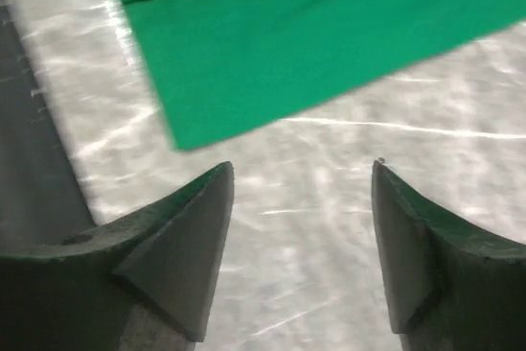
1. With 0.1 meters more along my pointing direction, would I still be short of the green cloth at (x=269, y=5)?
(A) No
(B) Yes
(B) Yes
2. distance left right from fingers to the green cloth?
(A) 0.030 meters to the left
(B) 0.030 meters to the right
(A) 0.030 meters to the left
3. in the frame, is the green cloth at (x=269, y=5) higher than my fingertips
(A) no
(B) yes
(B) yes
